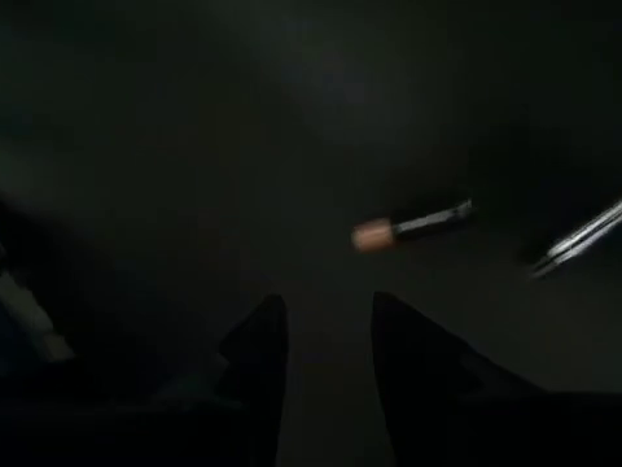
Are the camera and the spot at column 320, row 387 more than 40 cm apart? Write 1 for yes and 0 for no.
0
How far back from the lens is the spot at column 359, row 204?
20.7 cm
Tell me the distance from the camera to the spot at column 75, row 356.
32.3 cm
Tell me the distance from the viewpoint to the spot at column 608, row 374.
18.0 cm
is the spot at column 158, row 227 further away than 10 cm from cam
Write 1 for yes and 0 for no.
1
